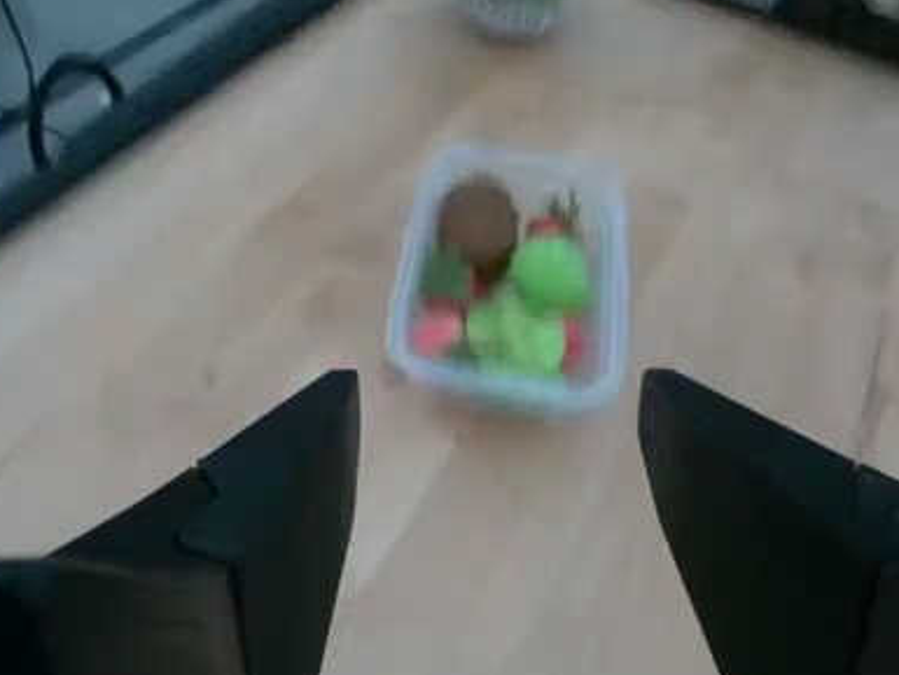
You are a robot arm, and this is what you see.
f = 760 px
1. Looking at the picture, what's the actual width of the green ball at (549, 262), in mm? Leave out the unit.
44
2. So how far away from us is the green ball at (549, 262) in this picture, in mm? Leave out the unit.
424
